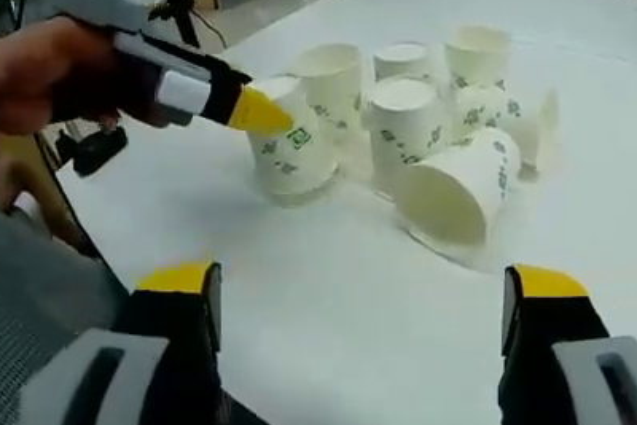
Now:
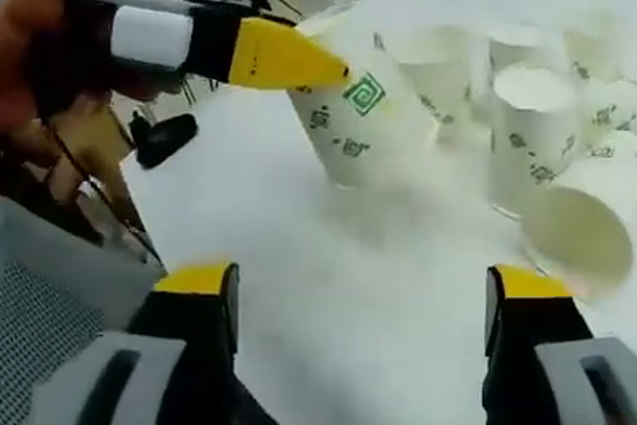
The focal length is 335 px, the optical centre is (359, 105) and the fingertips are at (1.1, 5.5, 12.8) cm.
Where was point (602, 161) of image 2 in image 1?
[459, 149]
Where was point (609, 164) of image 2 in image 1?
[464, 151]
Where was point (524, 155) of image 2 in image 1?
[394, 146]
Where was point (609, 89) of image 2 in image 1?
[479, 93]
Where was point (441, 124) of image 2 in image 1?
[335, 129]
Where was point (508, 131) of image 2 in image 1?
[380, 128]
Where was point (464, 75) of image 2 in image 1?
[354, 87]
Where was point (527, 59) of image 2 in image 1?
[408, 72]
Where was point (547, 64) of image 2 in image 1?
[423, 75]
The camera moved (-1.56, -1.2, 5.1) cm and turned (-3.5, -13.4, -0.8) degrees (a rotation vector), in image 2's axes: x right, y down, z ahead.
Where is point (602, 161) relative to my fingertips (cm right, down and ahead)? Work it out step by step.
Same point in image 1: (459, 149)
Lens distortion: too large to triangulate
Estimated depth ≈ 14.4 cm
Right of the camera ≈ 13.1 cm
Down from the camera ≈ 3.0 cm
From the fingertips = (right, down, depth) - fingertips = (13.1, 3.0, 14.4) - (1.1, 5.5, 12.8) = (12.0, -2.5, 1.6) cm
Would closing now pinch that exact spot? no
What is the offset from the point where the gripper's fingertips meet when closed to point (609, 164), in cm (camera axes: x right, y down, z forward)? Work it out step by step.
Same point in image 1: (464, 151)
Lens distortion: too large to triangulate
Estimated depth ≈ 13.9 cm
Right of the camera ≈ 13.2 cm
Down from the camera ≈ 3.1 cm
From the fingertips = (right, down, depth) - fingertips = (13.2, 3.1, 13.9) - (1.1, 5.5, 12.8) = (12.1, -2.4, 1.1) cm
Would closing now pinch that exact spot? no
